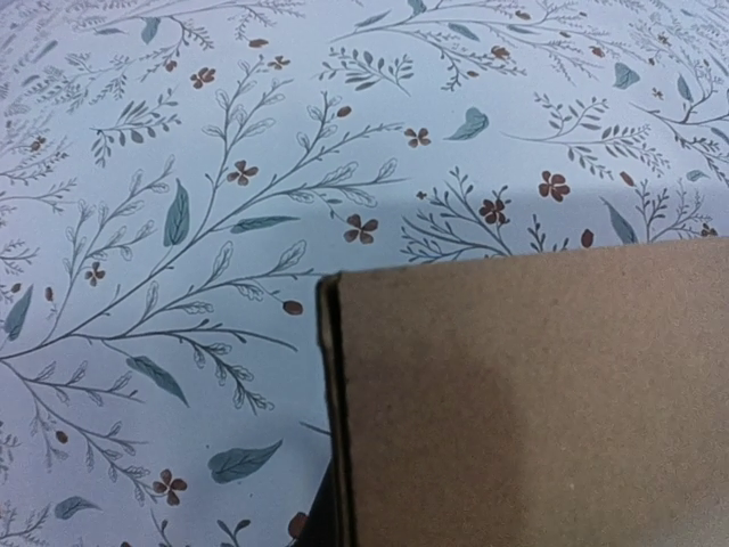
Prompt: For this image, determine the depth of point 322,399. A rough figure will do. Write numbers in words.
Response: one hundred thirty-eight millimetres

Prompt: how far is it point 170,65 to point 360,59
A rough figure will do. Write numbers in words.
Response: one hundred twenty millimetres

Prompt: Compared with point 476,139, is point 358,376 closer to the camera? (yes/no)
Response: yes

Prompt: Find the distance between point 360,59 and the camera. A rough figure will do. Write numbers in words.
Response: one hundred ninety-three millimetres

